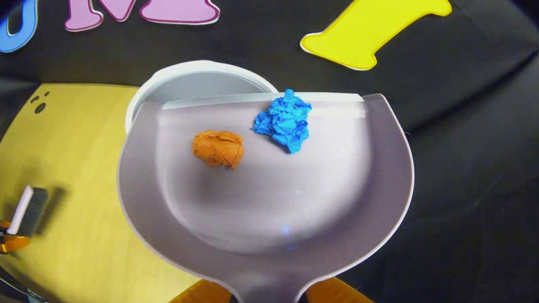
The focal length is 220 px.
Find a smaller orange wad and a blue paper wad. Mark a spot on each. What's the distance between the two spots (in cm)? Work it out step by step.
Smaller orange wad: pixel (219, 148), depth ≈ 16.7 cm
Blue paper wad: pixel (283, 122), depth ≈ 16.3 cm
Difference in the image plane ≈ 5.5 cm
Depth difference = 16.7 − 16.3 = 0.4 cm
Total distance = √(difference in the image plane² + depth difference²) = √(5.5² + 0.4²) = 5.5 cm
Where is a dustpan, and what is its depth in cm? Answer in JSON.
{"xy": [266, 205], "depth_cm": 16.1}
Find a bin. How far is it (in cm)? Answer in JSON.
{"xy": [193, 86], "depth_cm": 33.9}
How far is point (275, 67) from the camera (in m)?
0.40
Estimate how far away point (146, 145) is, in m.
0.16
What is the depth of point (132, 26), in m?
0.26
